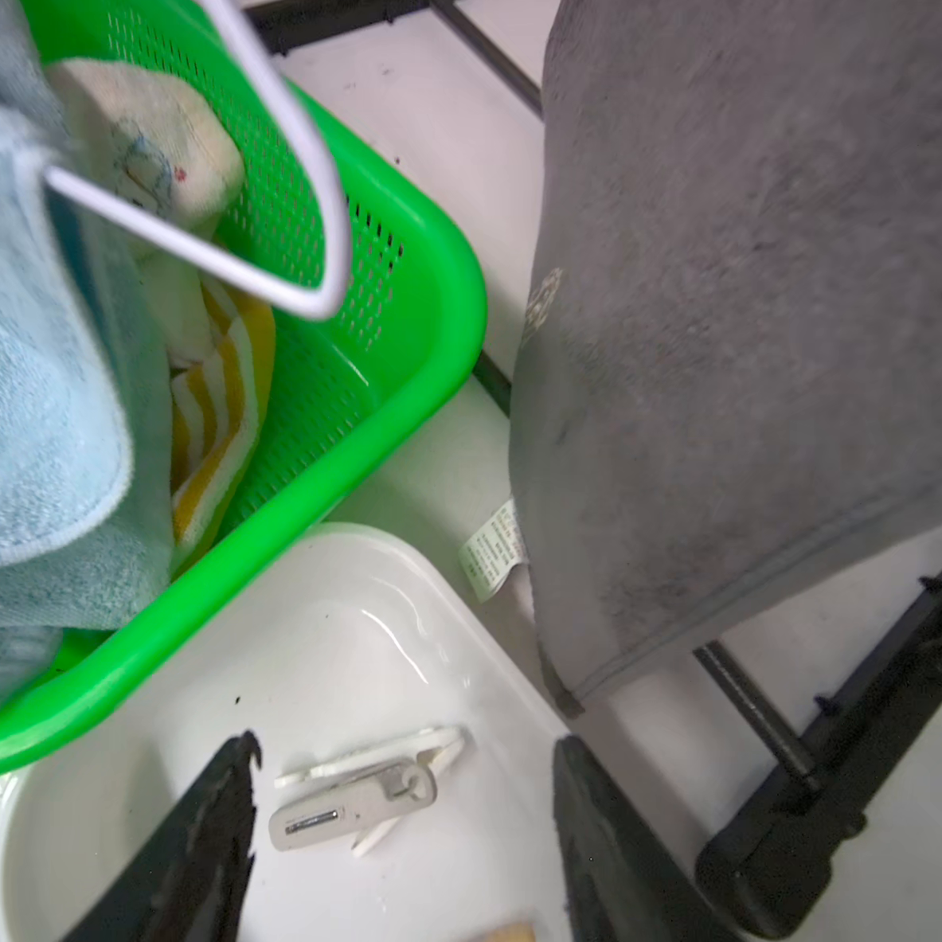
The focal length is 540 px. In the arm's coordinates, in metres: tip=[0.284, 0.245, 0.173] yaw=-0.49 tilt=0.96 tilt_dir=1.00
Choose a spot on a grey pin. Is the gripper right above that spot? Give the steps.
Grey pin: pixel (353, 805)
Spot straight below the gripper: (361, 766)
Offset right in the picture ≈ -0.004 m
Offset up in the picture ≈ -0.012 m
Picture right, in the arm's axes = (cos(yaw), sin(yaw)) = (cos(-0.49), sin(-0.49)) = (0.882, -0.471)
Picture up, in the arm's axes = (-sin(yaw), cos(yaw)) = (0.471, 0.882)
Move = offset right × picture right + offset up × picture up = -0.004 × (0.882, -0.471) + (-0.012) × (0.471, 0.882) = (-0.009, -0.009) m
New position = tip + move = (0.284, 0.245) + (-0.009, -0.009) = (0.275, 0.236) m
Length of the move = √((-0.009)² + (-0.009)²) = 0.013 m
Lined up (within 0.02 m)? 0.013 < 0.02, so yes
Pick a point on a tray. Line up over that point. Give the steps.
Tray: pixel (304, 630)
Spot straight below the gripper: (361, 766)
Offset right in the picture ≈ -0.029 m
Offset up in the picture ≈ 0.052 m
Picture right, in the arm's axes = (cos(yaw), sin(yaw)) = (cos(-0.49), sin(-0.49)) = (0.882, -0.471)
Picture up, in the arm's axes = (-sin(yaw), cos(yaw)) = (0.471, 0.882)
Move = offset right × picture right + offset up × picture up = -0.029 × (0.882, -0.471) + 0.052 × (0.471, 0.882) = (-0.001, 0.060) m
New position = tip + move = (0.284, 0.245) + (-0.001, 0.060) = (0.283, 0.305) m
Length of the move = √((-0.001)² + 0.060²) = 0.060 m
Lined up to begin with (within 0.02 m)? 0.060 ≥ 0.02, so no
